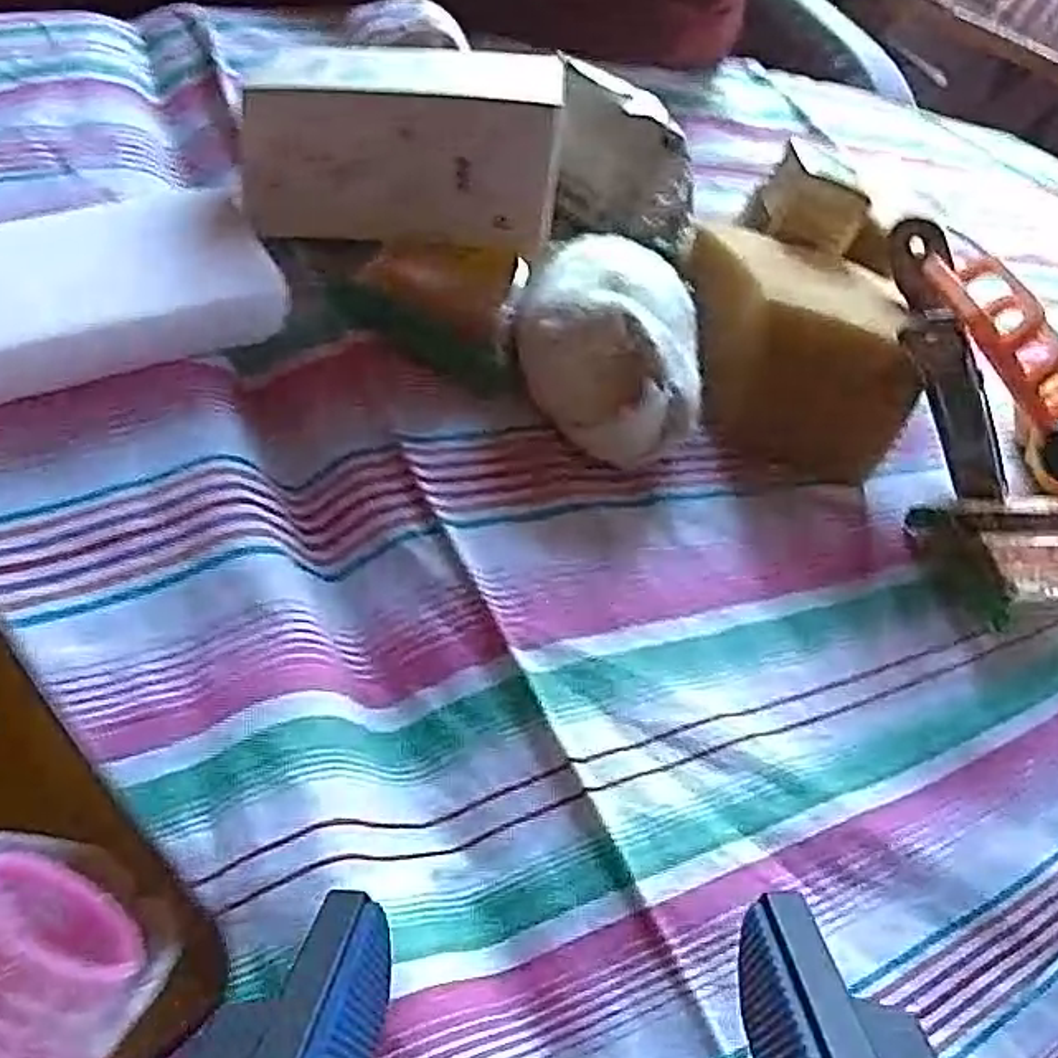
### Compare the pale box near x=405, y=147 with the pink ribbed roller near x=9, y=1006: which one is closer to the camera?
The pink ribbed roller, I think.

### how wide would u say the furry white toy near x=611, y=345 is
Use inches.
It's about 2.1 in across.

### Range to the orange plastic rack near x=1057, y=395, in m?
I'd say 0.297 m.

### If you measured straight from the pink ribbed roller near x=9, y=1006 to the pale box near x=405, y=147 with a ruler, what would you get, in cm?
roughly 25.2 cm

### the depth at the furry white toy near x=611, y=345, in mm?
It's about 270 mm away.

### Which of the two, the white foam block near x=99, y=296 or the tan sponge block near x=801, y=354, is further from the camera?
The tan sponge block is the more distant one.

